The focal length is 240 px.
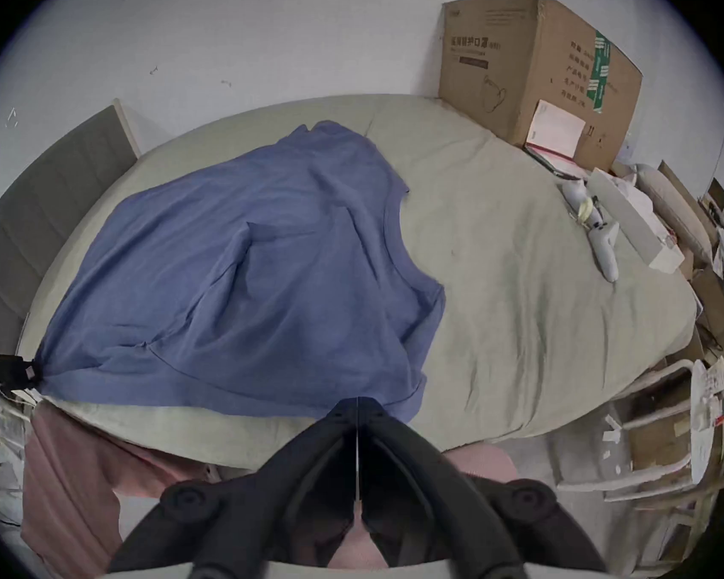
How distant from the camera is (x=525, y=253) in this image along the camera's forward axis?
0.833 ft

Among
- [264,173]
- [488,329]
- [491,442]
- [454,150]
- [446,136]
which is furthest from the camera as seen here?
[446,136]

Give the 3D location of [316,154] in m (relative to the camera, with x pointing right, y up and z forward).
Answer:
(-0.074, 0.228, 0.365)

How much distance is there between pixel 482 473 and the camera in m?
0.125

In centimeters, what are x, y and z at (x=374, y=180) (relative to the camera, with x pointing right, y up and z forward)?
(1.9, 15.6, 32.3)

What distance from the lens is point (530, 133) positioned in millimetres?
473

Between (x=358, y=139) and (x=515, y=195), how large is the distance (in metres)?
0.299

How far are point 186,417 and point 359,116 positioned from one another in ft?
2.383

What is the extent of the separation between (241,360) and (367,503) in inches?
5.74

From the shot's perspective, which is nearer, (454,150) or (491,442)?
(491,442)

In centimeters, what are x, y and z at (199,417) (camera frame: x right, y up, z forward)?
(-13.5, -10.5, 15.2)

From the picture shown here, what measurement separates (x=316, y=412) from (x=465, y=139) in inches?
23.75

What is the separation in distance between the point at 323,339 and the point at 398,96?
1.030m

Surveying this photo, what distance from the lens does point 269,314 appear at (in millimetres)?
197

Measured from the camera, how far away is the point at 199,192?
326 mm

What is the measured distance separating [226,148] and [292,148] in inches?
9.98

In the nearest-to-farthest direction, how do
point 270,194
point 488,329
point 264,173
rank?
point 488,329 < point 270,194 < point 264,173

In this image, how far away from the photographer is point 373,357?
7.06 inches

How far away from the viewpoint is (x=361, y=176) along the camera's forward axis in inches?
12.83

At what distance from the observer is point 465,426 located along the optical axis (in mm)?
151

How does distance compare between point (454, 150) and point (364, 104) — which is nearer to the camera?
point (454, 150)

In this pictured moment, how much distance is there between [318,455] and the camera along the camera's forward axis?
63 mm
